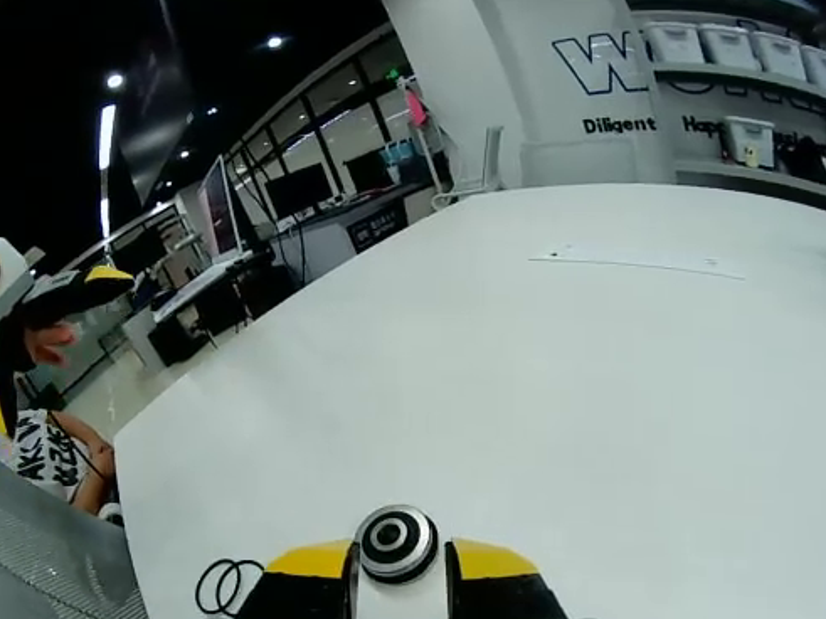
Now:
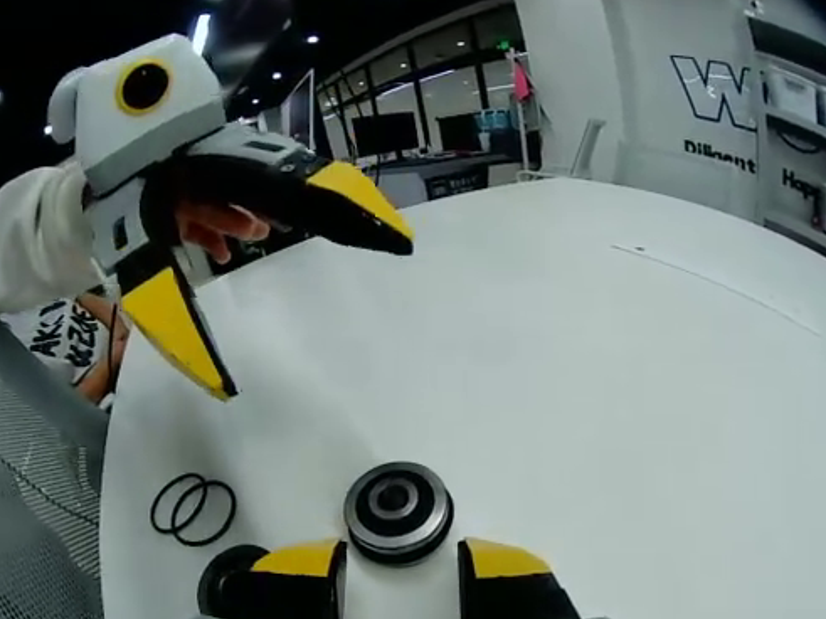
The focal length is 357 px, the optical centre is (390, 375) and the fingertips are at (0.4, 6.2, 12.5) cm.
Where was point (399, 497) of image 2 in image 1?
[393, 532]
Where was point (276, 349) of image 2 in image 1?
[249, 424]
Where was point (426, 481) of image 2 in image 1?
[412, 517]
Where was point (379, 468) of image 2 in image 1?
[375, 513]
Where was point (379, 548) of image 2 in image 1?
[381, 573]
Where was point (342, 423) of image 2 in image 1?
[325, 478]
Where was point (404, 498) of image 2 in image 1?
[397, 533]
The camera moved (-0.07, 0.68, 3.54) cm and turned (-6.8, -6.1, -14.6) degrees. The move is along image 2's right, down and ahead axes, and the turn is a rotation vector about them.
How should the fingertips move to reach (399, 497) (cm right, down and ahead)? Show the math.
Match in image 1: (393, 532)
Lens distortion: too large to triangulate
Depth ~ 13.3 cm
Right of the camera ~ 0.3 cm
Down from the camera ~ 4.7 cm
Offset = (right, down, depth) - fingertips = (0.3, 4.7, 13.3) - (0.4, 6.2, 12.5) = (-0.1, -1.5, 0.8) cm
Would closing now pinch that exact spot? maybe
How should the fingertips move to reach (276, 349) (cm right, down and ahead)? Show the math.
Match in image 1: (249, 424)
Lens distortion: too large to triangulate
Depth ~ 29.0 cm
Right of the camera ~ -9.6 cm
Down from the camera ~ -2.2 cm
Offset = (right, down, depth) - fingertips = (-9.6, -2.2, 29.0) - (0.4, 6.2, 12.5) = (-10.0, -8.4, 16.5) cm
Would closing now pinch that exact spot? no
